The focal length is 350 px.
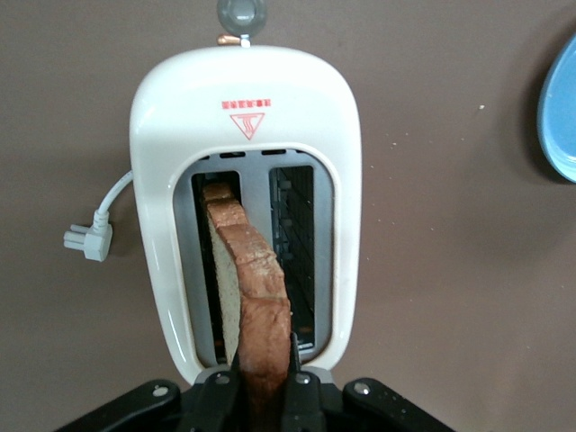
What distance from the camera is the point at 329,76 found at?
0.178 metres

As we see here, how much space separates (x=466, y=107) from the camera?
36.7 centimetres

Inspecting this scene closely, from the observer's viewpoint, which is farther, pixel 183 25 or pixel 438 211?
pixel 438 211

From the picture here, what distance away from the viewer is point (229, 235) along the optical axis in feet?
0.517

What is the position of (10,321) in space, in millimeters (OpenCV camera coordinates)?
(-289, 105, 356)

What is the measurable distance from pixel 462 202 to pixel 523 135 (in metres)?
0.099

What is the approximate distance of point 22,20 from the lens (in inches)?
10.71

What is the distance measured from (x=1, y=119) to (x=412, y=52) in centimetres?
37.4

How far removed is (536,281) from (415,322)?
18.3 cm

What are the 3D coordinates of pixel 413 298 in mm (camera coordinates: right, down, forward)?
(157, 101, 446)

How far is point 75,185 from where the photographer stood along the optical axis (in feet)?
1.054

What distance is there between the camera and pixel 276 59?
0.170 m

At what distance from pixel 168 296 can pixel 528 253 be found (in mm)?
462

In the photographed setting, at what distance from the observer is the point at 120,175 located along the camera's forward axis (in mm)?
325

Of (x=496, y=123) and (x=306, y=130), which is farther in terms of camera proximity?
(x=496, y=123)

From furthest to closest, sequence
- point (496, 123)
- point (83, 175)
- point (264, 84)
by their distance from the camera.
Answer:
point (496, 123)
point (83, 175)
point (264, 84)

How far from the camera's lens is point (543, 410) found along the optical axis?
583mm
